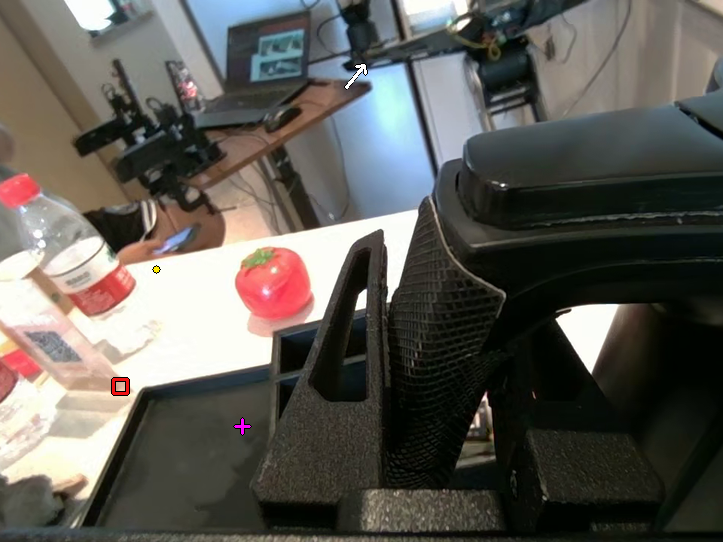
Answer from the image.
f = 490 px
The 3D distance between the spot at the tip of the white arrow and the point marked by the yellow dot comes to 92 cm.
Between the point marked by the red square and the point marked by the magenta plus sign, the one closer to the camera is the point marked by the magenta plus sign.
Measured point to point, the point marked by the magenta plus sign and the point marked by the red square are 16 cm apart.
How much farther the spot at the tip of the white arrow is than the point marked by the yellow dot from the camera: 67 cm.
